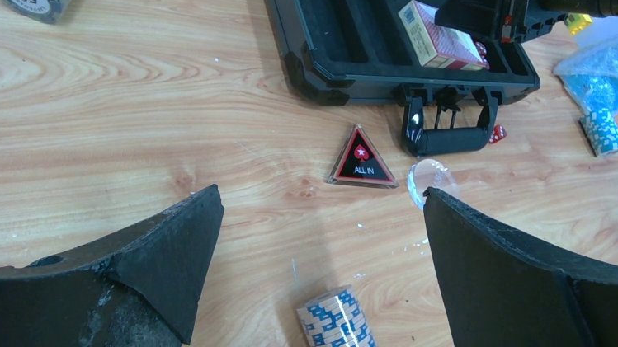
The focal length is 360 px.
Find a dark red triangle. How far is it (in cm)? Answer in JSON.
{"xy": [361, 170], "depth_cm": 31.2}
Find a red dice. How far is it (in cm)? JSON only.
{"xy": [500, 133], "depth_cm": 42.2}
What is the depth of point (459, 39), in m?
0.368
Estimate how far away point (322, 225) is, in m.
0.280
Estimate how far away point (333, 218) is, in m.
0.287
